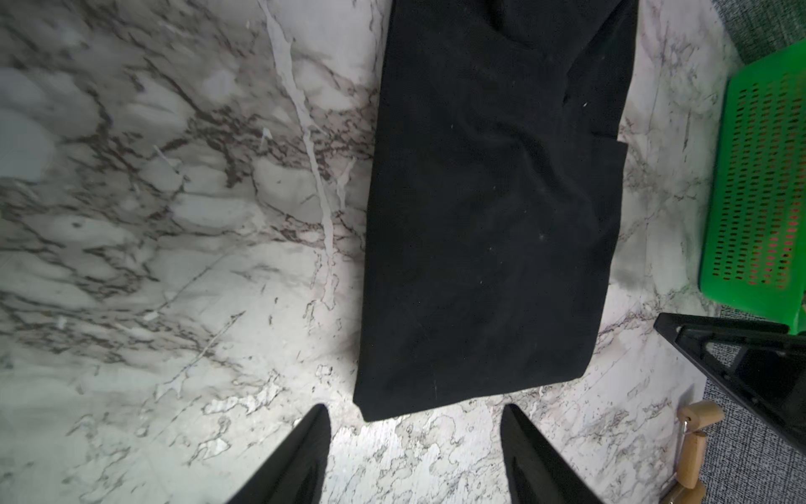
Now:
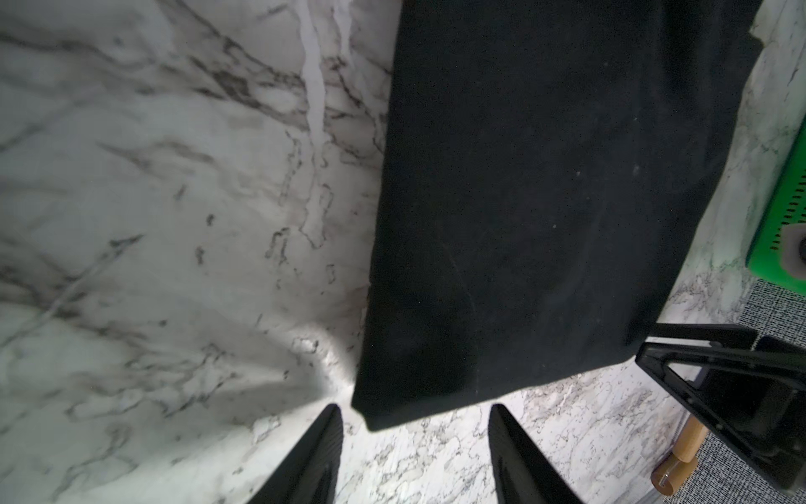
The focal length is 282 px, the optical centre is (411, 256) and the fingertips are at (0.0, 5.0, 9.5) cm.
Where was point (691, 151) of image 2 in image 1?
[585, 218]
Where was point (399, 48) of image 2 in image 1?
[369, 199]
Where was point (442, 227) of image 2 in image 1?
[402, 290]
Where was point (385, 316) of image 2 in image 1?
[372, 348]
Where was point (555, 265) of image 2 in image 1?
[485, 308]
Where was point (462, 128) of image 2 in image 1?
[408, 236]
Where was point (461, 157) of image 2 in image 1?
[409, 251]
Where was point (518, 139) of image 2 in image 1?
[445, 236]
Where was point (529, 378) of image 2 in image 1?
[477, 390]
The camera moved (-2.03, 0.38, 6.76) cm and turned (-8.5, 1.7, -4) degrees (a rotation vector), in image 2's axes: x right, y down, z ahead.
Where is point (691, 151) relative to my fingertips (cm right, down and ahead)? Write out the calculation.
Same point in image 1: (585, 218)
Lens distortion: small
Without the rotation = (585, 218) rotated by (8.5, -1.7, 4) degrees = (582, 188)
Disparity in x = 582 − 691 = -109 px
Pixels from centre = 582 − 411 = 171 px
Depth = (focal length × move right − pixels from centre × move ahead) / disparity = (282 × (-2.03) − 171 × 6.76) / (-109) = (-572.46 − 1155.96) / (-109) = -1728.42 / (-109) = 15.9 cm
Right of the camera ≈ 15.8 cm
Down from the camera ≈ -5.6 cm
From the fingertips = (right, down, depth) − fingertips = (15.8, -5.6, 15.9) − (0.0, 5.0, 9.5) = (15.8, -10.6, 6.4) cm
Between the fingers? no
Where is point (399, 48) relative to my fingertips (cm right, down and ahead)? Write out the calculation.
Same point in image 1: (369, 199)
Lens distortion: small
Without the rotation = (369, 199) rotated by (8.5, -1.7, 4) degrees = (364, 150)
Disparity in y = 150 − 48 = 102 px
Pixels from centre = 150 − 256 = -106 px
Depth = (focal length × move down − pixels from centre × move ahead) / disparity = (282 × 0.38 − (-106) × 6.76) / 102 = (107.16 − (-716.56)) / 102 = 823.72 / 102 = 8.1 cm
Right of the camera ≈ -0.4 cm
Down from the camera ≈ -5.6 cm
From the fingertips = (right, down, depth) − fingertips = (-0.4, -5.6, 8.1) − (0.0, 5.0, 9.5) = (-0.4, -10.6, -1.4) cm
Between the fingers? no
